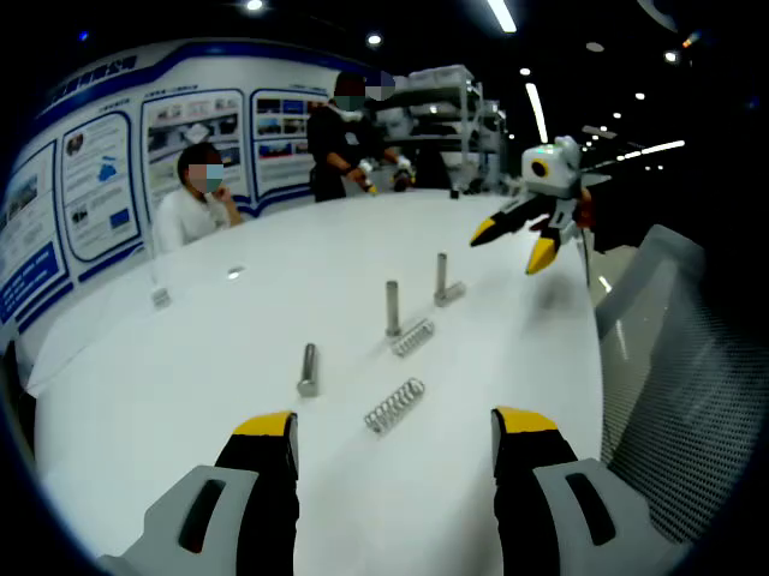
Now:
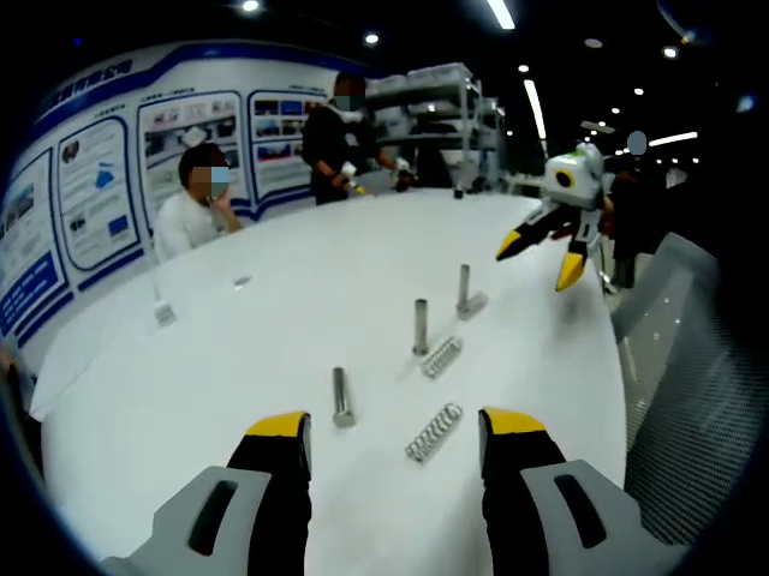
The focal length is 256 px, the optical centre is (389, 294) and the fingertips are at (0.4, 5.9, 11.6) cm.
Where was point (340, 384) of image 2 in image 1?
[310, 358]
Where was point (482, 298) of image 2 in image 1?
[461, 287]
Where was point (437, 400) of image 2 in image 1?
[402, 375]
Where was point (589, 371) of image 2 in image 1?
[564, 356]
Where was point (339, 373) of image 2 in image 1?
[310, 349]
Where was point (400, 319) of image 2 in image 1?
[378, 305]
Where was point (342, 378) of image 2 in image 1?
[312, 354]
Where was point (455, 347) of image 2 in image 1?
[427, 329]
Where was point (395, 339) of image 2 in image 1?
[370, 322]
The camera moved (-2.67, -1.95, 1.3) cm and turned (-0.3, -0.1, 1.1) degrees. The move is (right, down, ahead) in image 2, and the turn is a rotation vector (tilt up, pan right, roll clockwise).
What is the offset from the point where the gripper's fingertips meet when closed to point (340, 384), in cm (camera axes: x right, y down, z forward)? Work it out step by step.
Same point in image 1: (310, 358)
Lens distortion: small
Without the rotation = (310, 358) rotated by (0.3, 0.1, -1.1) degrees = (312, 358)
Disparity in x = 312 - 340 = -28 px
Pixels from centre = 312 - 389 = -77 px
Depth = (focal length * move right - pixels from centre * move ahead) / disparity = (256 * (-2.67) - (-77) * 1.3) / (-28) = (-683.52 - (-100.1)) / (-28) = -583.42 / (-28) = 20.8 cm
Right of the camera: about -4.2 cm
Down from the camera: about 7.8 cm
From the fingertips = (right, down, depth) - fingertips = (-4.2, 7.8, 20.8) - (0.4, 5.9, 11.6) = (-4.6, 1.9, 9.2) cm
Between the fingers? no
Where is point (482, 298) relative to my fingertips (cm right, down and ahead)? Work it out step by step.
Same point in image 1: (461, 287)
Lens distortion: too large to triangulate
Estimated depth: about 32.0 cm
Right of the camera: about 12.2 cm
Down from the camera: about 0.4 cm
From the fingertips = (right, down, depth) - fingertips = (12.2, 0.4, 32.0) - (0.4, 5.9, 11.6) = (11.8, -5.5, 20.4) cm
Between the fingers? no
